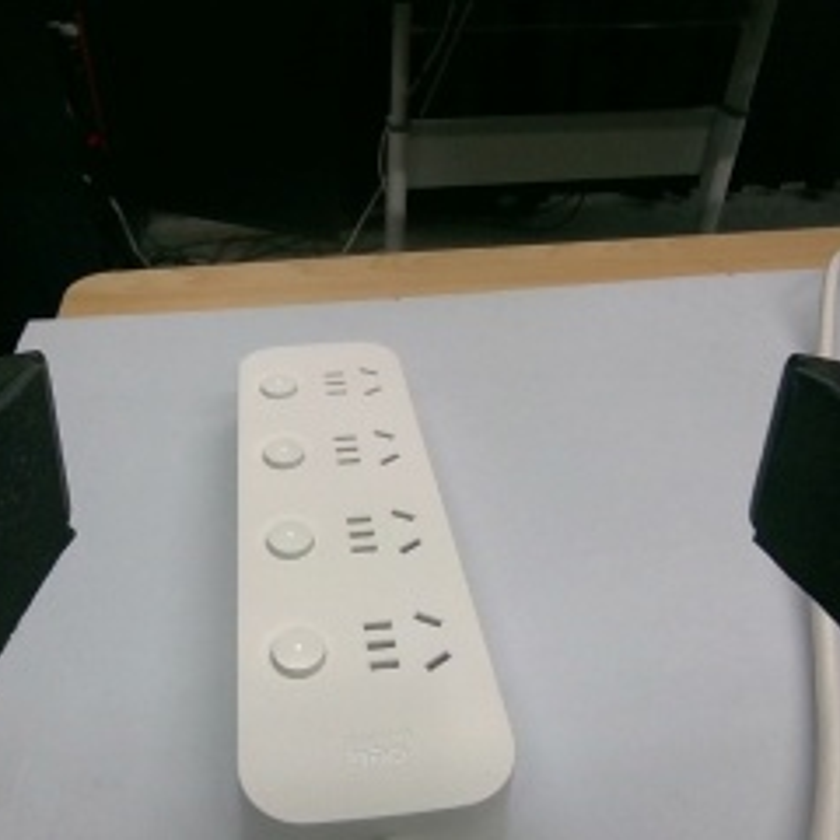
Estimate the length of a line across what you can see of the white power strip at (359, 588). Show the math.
Physical size ≈ 6.6 cm
Endpoints: (239, 588), (467, 588)
Size in the image = 467 − 239 = 228 px
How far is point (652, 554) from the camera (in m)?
0.27
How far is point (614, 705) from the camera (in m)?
0.22
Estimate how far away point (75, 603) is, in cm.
25.4
